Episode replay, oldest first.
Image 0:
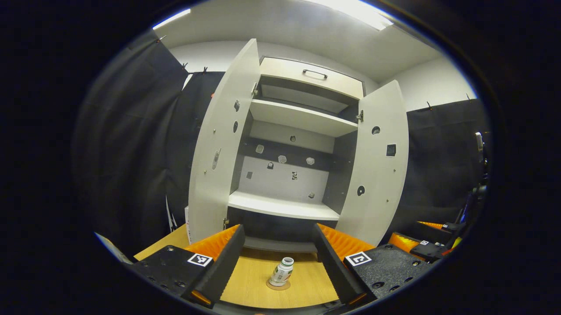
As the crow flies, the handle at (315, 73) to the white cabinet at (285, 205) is 0.694 m.
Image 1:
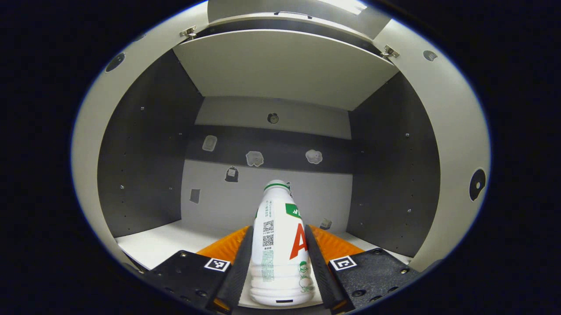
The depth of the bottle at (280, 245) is 0.092 m.
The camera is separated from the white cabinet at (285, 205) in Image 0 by 0.593 m.
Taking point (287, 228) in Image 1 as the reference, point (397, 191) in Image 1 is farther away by 0.080 m.
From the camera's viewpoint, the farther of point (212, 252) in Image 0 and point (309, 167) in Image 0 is point (309, 167) in Image 0.
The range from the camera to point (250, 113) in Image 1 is 0.400 m.
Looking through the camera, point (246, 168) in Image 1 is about 0.364 m away.
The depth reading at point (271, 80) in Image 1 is 0.312 m.
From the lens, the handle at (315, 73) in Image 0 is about 0.508 m away.
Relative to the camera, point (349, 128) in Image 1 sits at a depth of 0.413 m.
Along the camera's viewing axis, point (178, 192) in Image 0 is 0.851 m out.
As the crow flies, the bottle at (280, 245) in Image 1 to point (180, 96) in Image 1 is 0.405 m.
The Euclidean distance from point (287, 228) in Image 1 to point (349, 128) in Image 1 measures 0.419 m.
